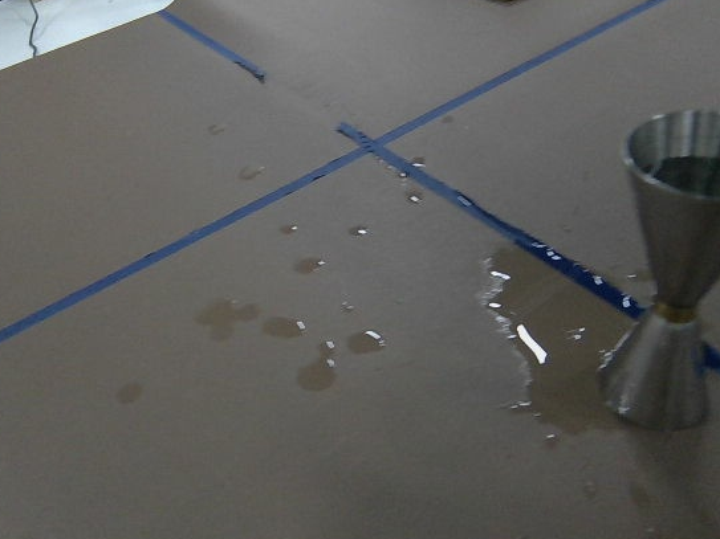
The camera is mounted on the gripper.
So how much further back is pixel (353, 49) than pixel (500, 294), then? 16.5 cm.
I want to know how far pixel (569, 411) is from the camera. 24.1 cm.
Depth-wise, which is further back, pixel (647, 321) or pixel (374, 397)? Pixel (374, 397).
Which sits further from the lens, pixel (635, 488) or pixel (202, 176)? Pixel (202, 176).
